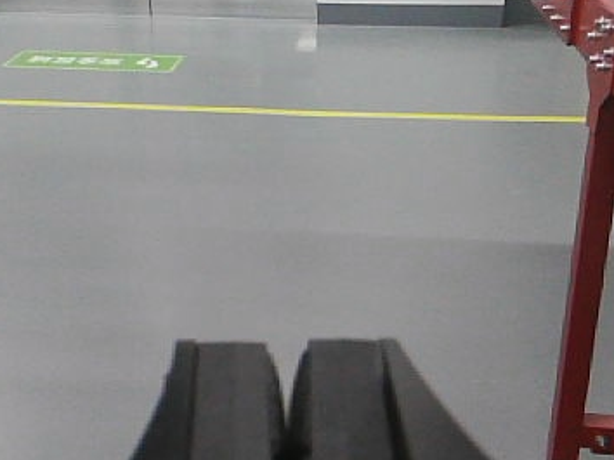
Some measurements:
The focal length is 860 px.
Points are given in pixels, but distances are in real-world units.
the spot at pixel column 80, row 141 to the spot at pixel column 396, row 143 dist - 1.01 metres.
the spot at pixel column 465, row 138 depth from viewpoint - 2.79 metres.
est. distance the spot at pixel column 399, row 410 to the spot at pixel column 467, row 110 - 3.01 metres.
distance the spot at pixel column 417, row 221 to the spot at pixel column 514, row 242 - 0.25 metres.
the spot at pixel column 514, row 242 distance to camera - 2.15 metres.
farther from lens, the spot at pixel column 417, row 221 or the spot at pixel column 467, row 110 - The spot at pixel column 467, row 110.
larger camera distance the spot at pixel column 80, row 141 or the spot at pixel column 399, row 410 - The spot at pixel column 80, row 141.
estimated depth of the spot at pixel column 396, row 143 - 2.75 metres.
